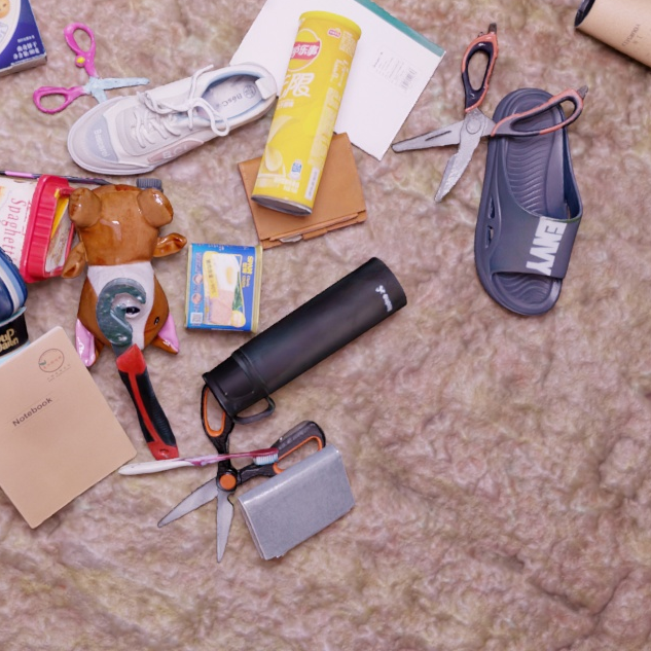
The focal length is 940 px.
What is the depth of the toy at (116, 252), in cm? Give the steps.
Edges: (105, 185), (91, 365)
True span parallel to the image plane: about 19.9 cm
Apparent span = sqrt((105 - 91)^2 + (365 - 185)^2) = 181 px
Distance from the camera = focal length * true span / apparent span = 940 * 19.9 / 181 = 103.3 cm
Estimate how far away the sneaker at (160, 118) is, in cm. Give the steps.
Edges: (69, 154), (277, 85)
True span parallel to the image plane: about 23.9 cm
Apparent span = sqrt((277 - 69)^2 + (154 - 85)^2) = 219 px
Distance from the camera = focal length * true span / apparent span = 940 * 23.9 / 219 = 102.6 cm
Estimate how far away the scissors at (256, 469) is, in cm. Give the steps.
Edges: (286, 431), (221, 560)
True span parallel to the image plane: about 17.1 cm
Apparent span = sqrt((286 - 221)^2 + (560 - 431)^2) = 144 px
Distance from the camera = focal length * true span / apparent span = 940 * 17.1 / 144 = 111.6 cm
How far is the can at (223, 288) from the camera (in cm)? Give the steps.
Edges: (223, 244), (223, 330)
True span parallel to the image plane: about 9.9 cm
Apparent span = 330 - 244 = 86 px
Distance from the camera = focal length * true span / apparent span = 940 * 9.9 / 86 = 108.2 cm
